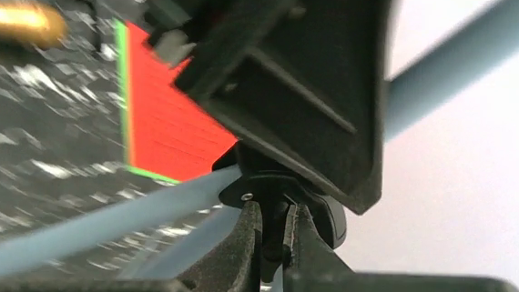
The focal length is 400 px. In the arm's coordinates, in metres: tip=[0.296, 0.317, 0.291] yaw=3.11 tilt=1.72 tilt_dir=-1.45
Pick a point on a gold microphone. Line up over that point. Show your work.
Gold microphone: at (28, 24)
Where the gripper would land: (277, 211)
Error right in the image ≈ -0.172 m
Error up in the image ≈ 0.339 m
Image right, in the arm's axes = (cos(yaw), sin(yaw)) = (cos(3.11), sin(3.11)) = (-1.000, 0.032)
Image up, in the arm's axes = (-sin(yaw), cos(yaw)) = (-0.032, -1.000)
Move = error right · image right + error up · image up = -0.172 · (-1.000, 0.032) + 0.339 · (-0.032, -1.000) = (0.161, -0.345) m
New position = tip + move = (0.296, 0.317) + (0.161, -0.345) = (0.457, -0.028) m
Distance to move = √(0.161² + (-0.345)²) = 0.381 m
Already lined up (within 0.02 m)? 0.381 ≥ 0.02, so no
